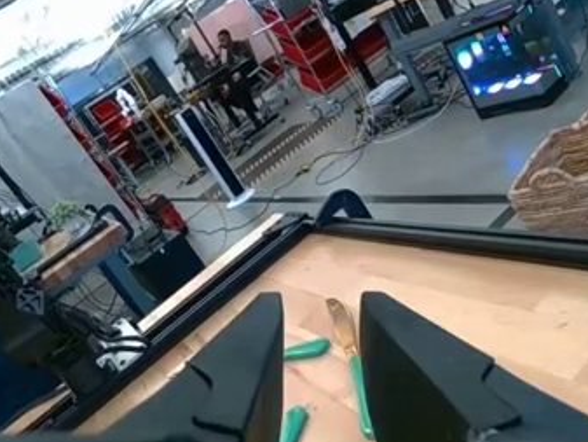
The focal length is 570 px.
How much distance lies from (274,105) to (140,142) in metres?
1.316

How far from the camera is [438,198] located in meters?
2.862

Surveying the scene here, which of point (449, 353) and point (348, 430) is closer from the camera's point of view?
point (449, 353)

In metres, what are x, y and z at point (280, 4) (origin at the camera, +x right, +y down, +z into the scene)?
(-0.124, -1.842, 4.836)

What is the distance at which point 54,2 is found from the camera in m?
4.886

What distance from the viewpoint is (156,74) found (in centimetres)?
525.6

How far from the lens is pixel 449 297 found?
0.507m

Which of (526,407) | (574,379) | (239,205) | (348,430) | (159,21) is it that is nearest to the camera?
(526,407)

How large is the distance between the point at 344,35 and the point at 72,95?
2.455m

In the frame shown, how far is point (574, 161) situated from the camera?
7.018ft

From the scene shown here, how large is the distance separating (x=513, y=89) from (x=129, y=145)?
132.53 inches

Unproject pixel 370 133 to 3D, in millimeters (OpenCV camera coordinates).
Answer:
(579, -664, 4364)

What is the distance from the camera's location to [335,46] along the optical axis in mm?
4746

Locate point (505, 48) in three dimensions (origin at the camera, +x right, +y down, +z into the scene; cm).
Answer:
(116.8, -95.9, 319.5)

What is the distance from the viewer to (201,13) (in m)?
5.246

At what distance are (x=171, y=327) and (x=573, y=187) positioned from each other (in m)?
1.520

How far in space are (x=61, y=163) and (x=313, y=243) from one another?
337.7 centimetres

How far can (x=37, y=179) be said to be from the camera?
12.002 feet

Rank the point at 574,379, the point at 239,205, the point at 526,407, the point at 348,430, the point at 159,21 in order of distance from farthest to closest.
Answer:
the point at 159,21, the point at 239,205, the point at 348,430, the point at 574,379, the point at 526,407

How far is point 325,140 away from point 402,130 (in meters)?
0.914

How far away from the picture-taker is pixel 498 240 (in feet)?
1.704

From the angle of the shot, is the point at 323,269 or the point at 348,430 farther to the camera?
the point at 323,269
